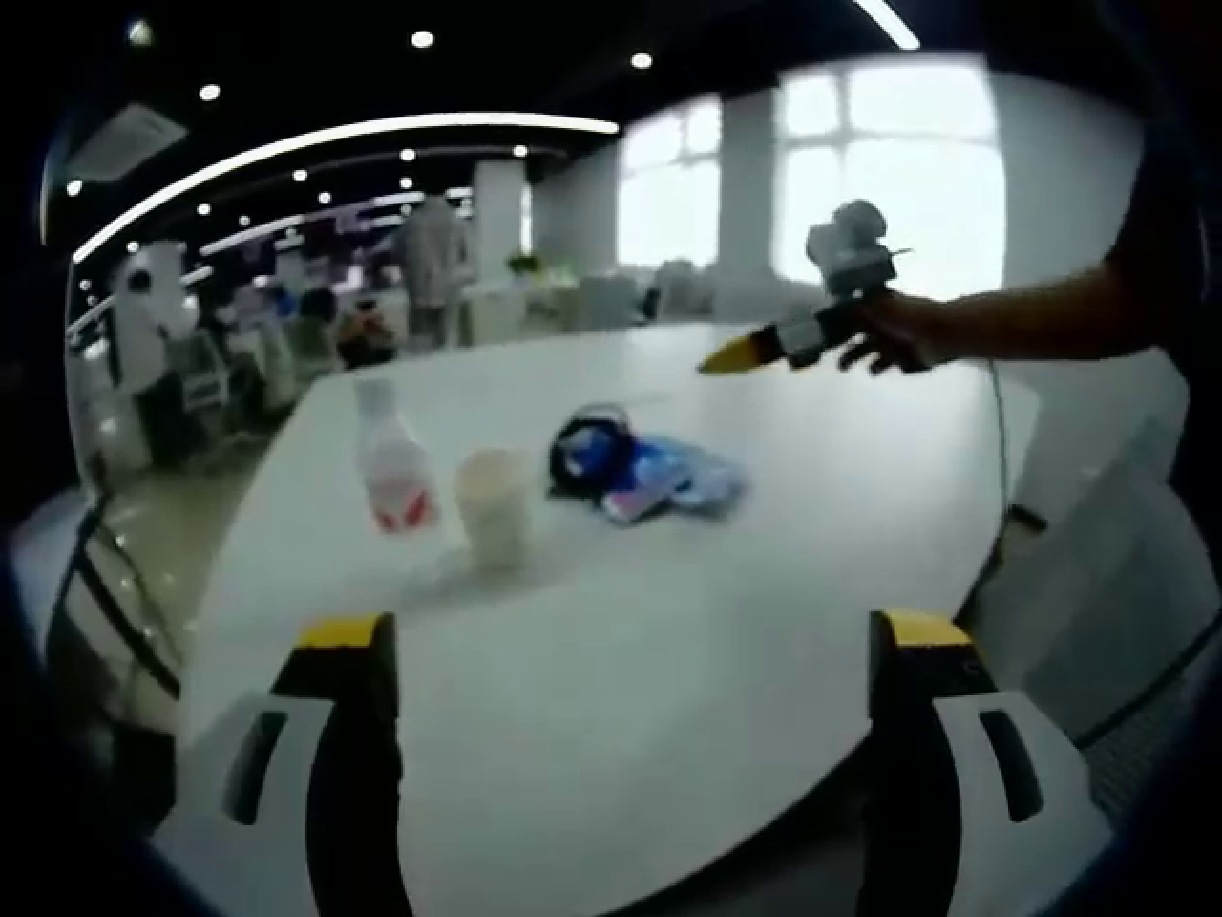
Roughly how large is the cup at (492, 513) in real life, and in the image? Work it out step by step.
True size ≈ 10.3 cm
Opposite edges: (492, 449), (492, 570)
Size in the image = 570 − 449 = 121 px
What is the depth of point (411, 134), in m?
3.199
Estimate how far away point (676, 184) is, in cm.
336.6
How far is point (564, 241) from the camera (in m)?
5.272
